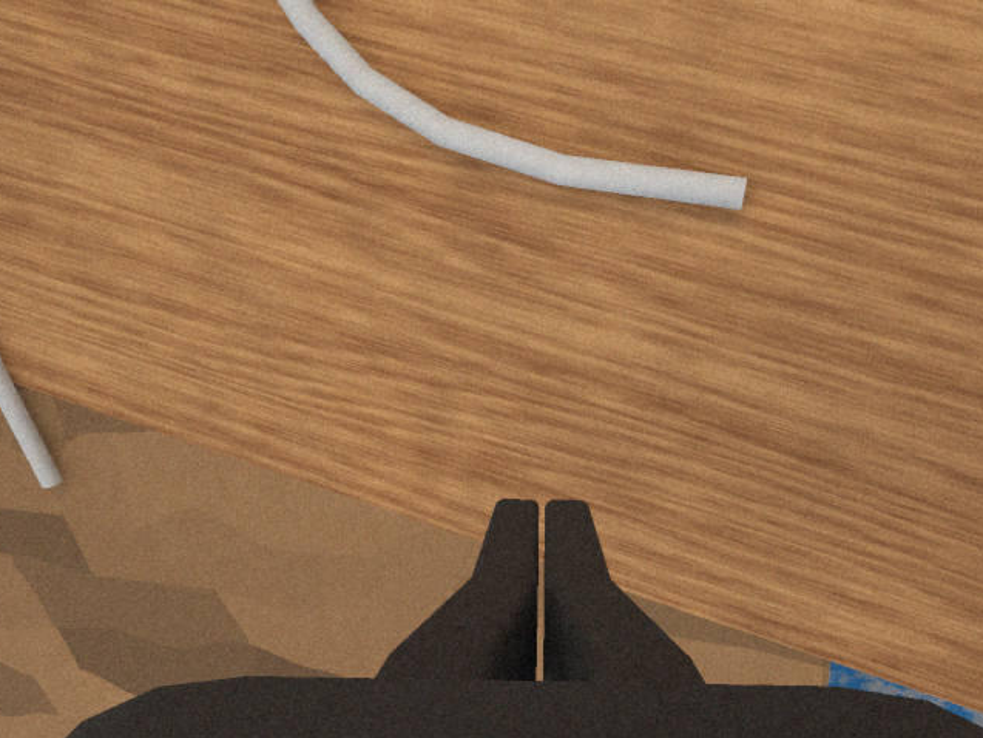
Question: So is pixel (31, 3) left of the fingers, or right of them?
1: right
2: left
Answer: 2: left

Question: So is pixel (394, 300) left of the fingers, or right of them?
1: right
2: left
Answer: 2: left

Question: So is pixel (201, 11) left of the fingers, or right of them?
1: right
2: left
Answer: 2: left

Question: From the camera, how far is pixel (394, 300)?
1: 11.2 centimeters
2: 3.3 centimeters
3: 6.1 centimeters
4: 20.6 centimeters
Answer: 4: 20.6 centimeters

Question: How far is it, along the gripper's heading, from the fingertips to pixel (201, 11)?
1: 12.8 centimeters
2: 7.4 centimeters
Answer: 2: 7.4 centimeters

